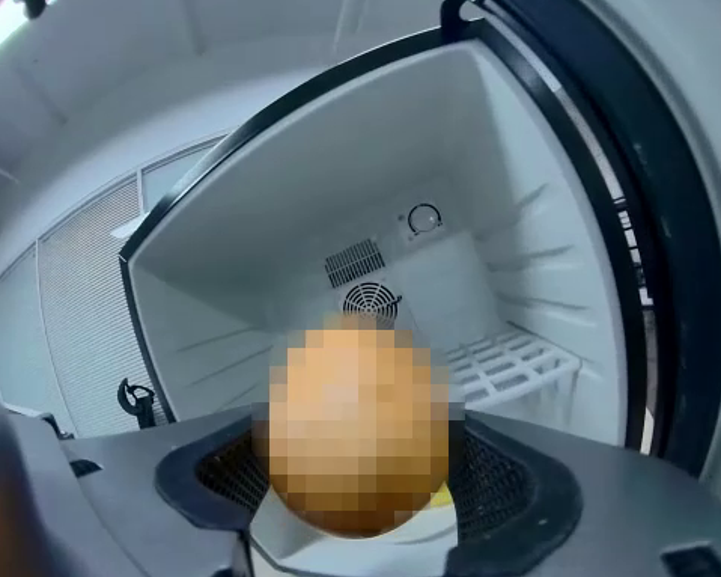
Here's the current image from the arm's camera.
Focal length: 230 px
closest between the orange @ (x=360, y=427) and pixel (x=455, y=396)	The orange @ (x=360, y=427).
farther from viewpoint pixel (x=371, y=107) vs pixel (x=306, y=210)	Pixel (x=306, y=210).
front-most of pixel (x=298, y=145), pixel (x=497, y=220)	Pixel (x=298, y=145).
range to pixel (x=530, y=311)	0.189 meters.
3D dist pixel (x=298, y=145) to the orange @ (x=360, y=427)	0.180 meters.
range to pixel (x=417, y=240)	0.307 meters.
point-to-point distance pixel (x=455, y=396)–pixel (x=497, y=220)	0.165 meters.
